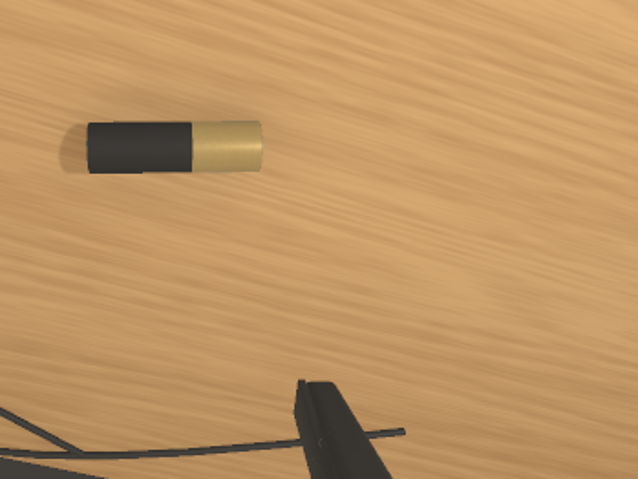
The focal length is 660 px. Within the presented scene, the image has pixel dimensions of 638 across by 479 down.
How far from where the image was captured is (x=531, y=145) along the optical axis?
314 millimetres

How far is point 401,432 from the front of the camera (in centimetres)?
38.7

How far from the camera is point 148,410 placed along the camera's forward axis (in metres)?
0.347

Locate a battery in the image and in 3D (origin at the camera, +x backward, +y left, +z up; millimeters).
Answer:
(174, 147), at (-253, 57, 36)

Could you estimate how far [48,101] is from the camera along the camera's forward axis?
250 millimetres

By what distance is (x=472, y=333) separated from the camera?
14.36 inches

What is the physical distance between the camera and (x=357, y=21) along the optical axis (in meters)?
0.266
